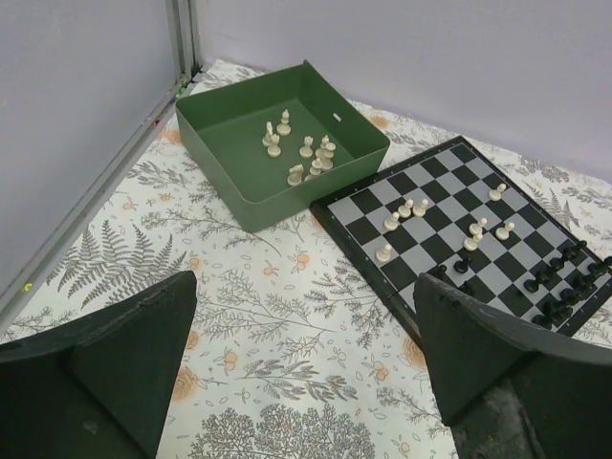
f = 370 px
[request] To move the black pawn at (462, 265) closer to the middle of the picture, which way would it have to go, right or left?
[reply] Left.
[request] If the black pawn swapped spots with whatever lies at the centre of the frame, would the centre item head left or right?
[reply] Right.
